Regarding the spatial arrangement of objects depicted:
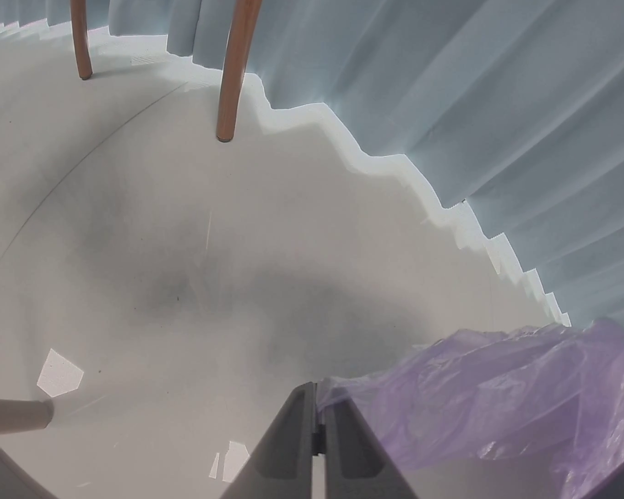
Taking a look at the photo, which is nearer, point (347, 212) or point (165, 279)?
point (165, 279)

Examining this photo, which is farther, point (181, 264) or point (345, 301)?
point (345, 301)

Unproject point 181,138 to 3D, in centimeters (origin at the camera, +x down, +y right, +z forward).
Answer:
(-16.8, -19.3, 31.0)

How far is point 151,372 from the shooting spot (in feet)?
0.604

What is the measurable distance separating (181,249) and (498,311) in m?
0.608

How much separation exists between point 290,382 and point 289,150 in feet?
1.127

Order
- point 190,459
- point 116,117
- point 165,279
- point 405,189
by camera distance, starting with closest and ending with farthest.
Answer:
point 190,459
point 165,279
point 116,117
point 405,189

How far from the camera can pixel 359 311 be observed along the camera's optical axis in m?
0.305

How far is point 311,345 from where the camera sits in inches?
10.31

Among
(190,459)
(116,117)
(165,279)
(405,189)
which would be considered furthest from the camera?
(405,189)

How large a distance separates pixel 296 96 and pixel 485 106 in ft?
1.124

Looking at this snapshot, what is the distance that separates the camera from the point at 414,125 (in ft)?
1.315

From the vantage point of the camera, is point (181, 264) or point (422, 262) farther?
point (422, 262)

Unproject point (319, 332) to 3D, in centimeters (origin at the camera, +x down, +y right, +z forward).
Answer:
(9.9, 0.9, 27.3)

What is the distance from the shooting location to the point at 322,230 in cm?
33.7

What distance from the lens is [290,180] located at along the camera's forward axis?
35.4 cm

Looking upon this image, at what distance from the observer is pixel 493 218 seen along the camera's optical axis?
0.473 metres

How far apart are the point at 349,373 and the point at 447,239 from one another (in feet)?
1.155

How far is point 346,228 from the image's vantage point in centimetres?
35.6

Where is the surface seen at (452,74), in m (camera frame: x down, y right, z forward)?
(-0.282, 0.222, 0.294)

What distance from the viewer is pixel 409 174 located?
497mm

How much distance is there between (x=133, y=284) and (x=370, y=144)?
43.0cm

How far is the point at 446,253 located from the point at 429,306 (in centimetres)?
13.7
